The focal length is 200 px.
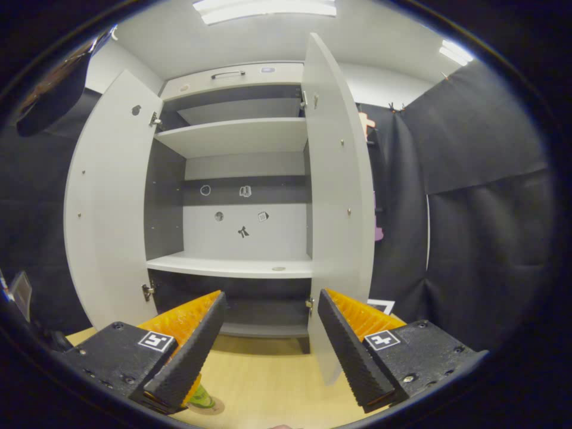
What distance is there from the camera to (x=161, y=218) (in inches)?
21.53

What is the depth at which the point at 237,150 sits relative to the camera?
691mm

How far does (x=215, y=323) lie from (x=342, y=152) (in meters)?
0.251

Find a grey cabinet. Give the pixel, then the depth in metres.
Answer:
[237, 197], 0.749 metres

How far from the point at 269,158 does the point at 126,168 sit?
0.540 meters

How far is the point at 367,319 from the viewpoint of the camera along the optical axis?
0.093 m

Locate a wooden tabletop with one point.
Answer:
(267, 375)

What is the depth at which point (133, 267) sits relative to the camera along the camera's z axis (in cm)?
37.4

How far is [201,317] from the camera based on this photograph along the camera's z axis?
9.6cm

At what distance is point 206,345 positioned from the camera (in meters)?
0.081

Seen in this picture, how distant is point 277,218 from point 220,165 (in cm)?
34.7

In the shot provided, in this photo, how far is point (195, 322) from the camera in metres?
0.089

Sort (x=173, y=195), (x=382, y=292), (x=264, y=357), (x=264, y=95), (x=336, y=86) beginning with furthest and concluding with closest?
1. (x=382, y=292)
2. (x=173, y=195)
3. (x=264, y=95)
4. (x=264, y=357)
5. (x=336, y=86)

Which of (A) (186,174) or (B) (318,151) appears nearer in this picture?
(B) (318,151)

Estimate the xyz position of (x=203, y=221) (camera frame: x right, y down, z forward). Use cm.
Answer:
(-34.0, 3.1, 73.7)

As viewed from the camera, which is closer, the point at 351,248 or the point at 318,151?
the point at 351,248

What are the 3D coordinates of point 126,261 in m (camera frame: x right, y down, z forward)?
(-0.402, 0.134, 0.348)

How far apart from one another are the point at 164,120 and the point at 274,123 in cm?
37.6

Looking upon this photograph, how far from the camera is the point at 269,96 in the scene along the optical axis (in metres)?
0.530
